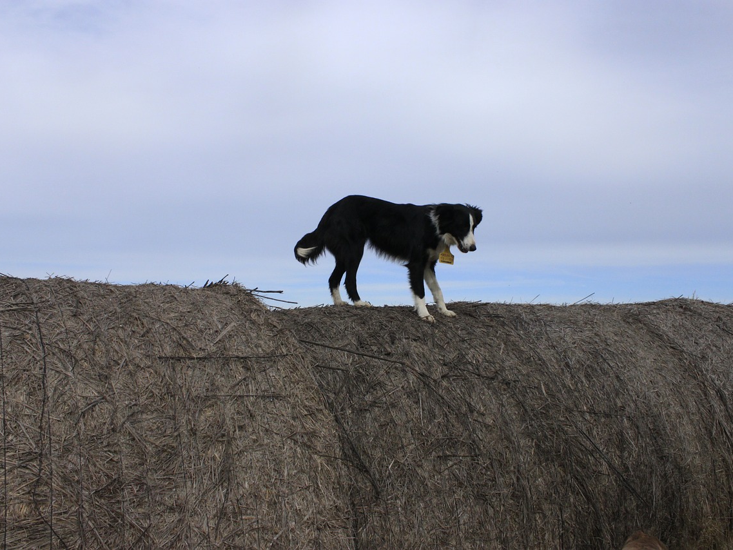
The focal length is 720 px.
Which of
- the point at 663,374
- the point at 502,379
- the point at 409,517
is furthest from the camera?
the point at 663,374

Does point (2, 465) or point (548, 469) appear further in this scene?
point (548, 469)

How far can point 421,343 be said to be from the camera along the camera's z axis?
5.45 metres

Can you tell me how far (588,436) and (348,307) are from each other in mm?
2123

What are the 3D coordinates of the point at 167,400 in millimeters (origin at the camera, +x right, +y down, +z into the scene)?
(-1117, 705, 4036)

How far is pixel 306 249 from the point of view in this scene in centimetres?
666

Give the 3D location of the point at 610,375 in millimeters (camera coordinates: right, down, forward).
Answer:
(2046, 843, 6068)

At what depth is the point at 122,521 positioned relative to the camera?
3644 mm

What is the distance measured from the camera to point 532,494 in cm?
500

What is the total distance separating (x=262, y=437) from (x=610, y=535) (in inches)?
110

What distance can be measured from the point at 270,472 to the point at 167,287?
1.55 m

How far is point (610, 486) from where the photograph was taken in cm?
538

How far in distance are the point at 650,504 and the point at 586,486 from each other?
74 centimetres

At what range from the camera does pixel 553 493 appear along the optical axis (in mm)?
5088

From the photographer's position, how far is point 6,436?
11.7ft

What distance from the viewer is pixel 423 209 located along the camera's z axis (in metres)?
6.65

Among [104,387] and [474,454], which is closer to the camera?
[104,387]

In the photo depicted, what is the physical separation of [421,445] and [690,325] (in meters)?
3.87

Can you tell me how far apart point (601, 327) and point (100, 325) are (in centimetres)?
445

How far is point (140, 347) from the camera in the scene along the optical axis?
4.21 m

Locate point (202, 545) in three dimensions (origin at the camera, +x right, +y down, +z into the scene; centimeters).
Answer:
(-87, 143, 381)

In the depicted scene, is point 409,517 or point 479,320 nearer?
point 409,517

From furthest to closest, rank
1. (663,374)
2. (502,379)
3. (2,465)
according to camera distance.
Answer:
(663,374), (502,379), (2,465)
